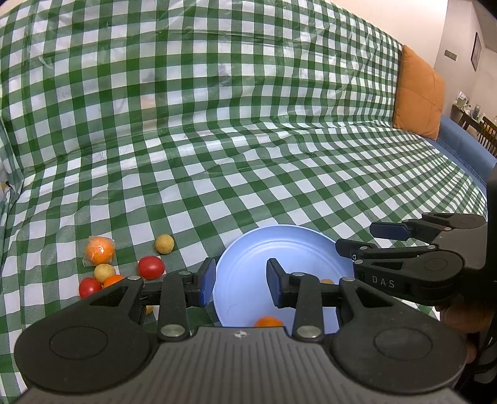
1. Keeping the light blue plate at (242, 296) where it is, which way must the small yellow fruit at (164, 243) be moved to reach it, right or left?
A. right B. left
A.
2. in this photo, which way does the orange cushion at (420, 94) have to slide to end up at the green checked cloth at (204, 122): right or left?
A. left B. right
A.
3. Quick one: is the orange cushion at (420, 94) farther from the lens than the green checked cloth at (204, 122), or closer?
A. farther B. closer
A.
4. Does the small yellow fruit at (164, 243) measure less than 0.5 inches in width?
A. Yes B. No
B.
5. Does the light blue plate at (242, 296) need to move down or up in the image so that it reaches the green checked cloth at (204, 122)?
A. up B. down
A.
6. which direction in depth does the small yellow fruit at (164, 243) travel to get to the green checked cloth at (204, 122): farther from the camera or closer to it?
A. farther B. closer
A.
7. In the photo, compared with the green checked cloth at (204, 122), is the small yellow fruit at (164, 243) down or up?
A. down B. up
A.
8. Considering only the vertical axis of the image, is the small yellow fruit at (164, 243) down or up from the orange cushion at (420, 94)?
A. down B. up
A.
